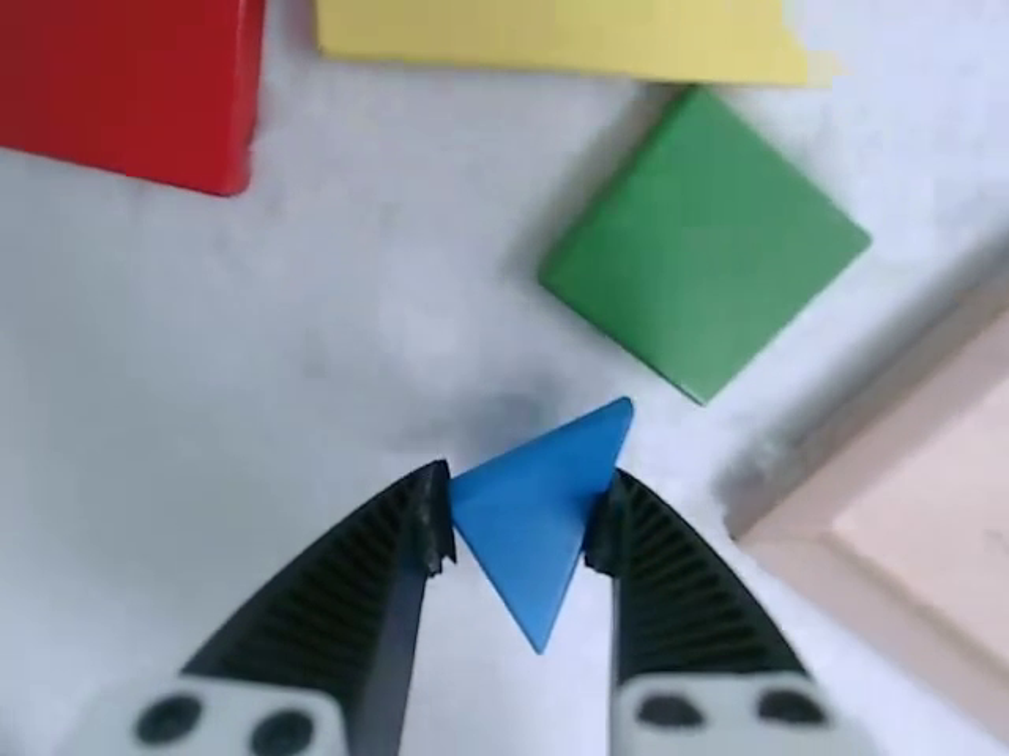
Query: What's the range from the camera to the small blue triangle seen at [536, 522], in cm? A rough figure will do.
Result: 12cm
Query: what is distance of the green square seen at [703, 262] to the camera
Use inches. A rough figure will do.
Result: 4in
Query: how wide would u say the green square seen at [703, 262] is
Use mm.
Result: 37mm
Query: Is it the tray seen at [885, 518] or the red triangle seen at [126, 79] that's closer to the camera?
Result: The red triangle
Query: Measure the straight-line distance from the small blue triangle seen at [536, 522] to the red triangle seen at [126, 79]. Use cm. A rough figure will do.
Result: 9cm
